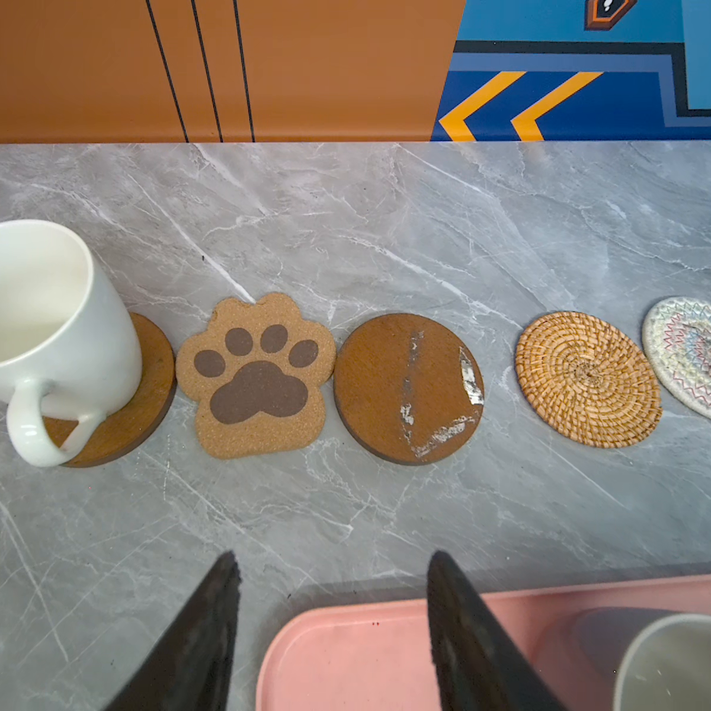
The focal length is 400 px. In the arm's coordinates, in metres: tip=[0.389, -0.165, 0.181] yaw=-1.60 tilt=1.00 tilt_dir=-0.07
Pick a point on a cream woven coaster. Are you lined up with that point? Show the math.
Cream woven coaster: at (587, 378)
Spot straight below the gripper: (312, 592)
Offset right in the picture ≈ 0.207 m
Offset up in the picture ≈ 0.130 m
Picture right, in the arm's axes = (cos(yaw), sin(yaw)) = (cos(-1.60), sin(-1.60)) = (-0.029, -1.000)
Picture up, in the arm's axes = (-sin(yaw), cos(yaw)) = (1.000, -0.029)
Move = offset right · picture right + offset up · picture up = 0.207 · (-0.029, -1.000) + 0.130 · (1.000, -0.029) = (0.124, -0.211) m
New position = tip + move = (0.389, -0.165) + (0.124, -0.211) = (0.513, -0.376) m
Length of the move = √(0.124² + (-0.211)²) = 0.245 m
Lined up (within 0.02 m)? 0.245 ≥ 0.02, so no
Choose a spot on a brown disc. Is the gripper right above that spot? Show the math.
Brown disc: at (405, 376)
Spot straight below the gripper: (312, 592)
Offset right in the picture ≈ 0.065 m
Offset up in the picture ≈ 0.127 m
Picture right, in the arm's axes = (cos(yaw), sin(yaw)) = (cos(-1.60), sin(-1.60)) = (-0.029, -1.000)
Picture up, in the arm's axes = (-sin(yaw), cos(yaw)) = (1.000, -0.029)
Move = offset right · picture right + offset up · picture up = 0.065 · (-0.029, -1.000) + 0.127 · (1.000, -0.029) = (0.125, -0.069) m
New position = tip + move = (0.389, -0.165) + (0.125, -0.069) = (0.514, -0.234) m
Length of the move = √(0.125² + (-0.069)²) = 0.143 m
Lined up (within 0.02 m)? 0.143 ≥ 0.02, so no
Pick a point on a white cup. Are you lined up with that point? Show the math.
White cup: at (618, 657)
Spot straight below the gripper: (312, 592)
Offset right in the picture ≈ 0.117 m
Offset up in the picture ≈ -0.024 m
Picture right, in the arm's axes = (cos(yaw), sin(yaw)) = (cos(-1.60), sin(-1.60)) = (-0.029, -1.000)
Picture up, in the arm's axes = (-sin(yaw), cos(yaw)) = (1.000, -0.029)
Move = offset right · picture right + offset up · picture up = 0.117 · (-0.029, -1.000) + (-0.024) · (1.000, -0.029) = (-0.027, -0.116) m
New position = tip + move = (0.389, -0.165) + (-0.027, -0.116) = (0.362, -0.281) m
Length of the move = √((-0.027)² + (-0.116)²) = 0.119 m
Lined up (within 0.02 m)? 0.119 ≥ 0.02, so no
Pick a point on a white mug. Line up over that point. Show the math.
White mug: at (14, 317)
Spot straight below the gripper: (312, 592)
Offset right in the picture ≈ -0.179 m
Offset up in the picture ≈ 0.133 m
Picture right, in the arm's axes = (cos(yaw), sin(yaw)) = (cos(-1.60), sin(-1.60)) = (-0.029, -1.000)
Picture up, in the arm's axes = (-sin(yaw), cos(yaw)) = (1.000, -0.029)
Move = offset right · picture right + offset up · picture up = -0.179 · (-0.029, -1.000) + 0.133 · (1.000, -0.029) = (0.138, 0.175) m
New position = tip + move = (0.389, -0.165) + (0.138, 0.175) = (0.527, 0.010) m
Length of the move = √(0.138² + 0.175²) = 0.223 m
Lined up already (within 0.02 m)? 0.223 ≥ 0.02, so no
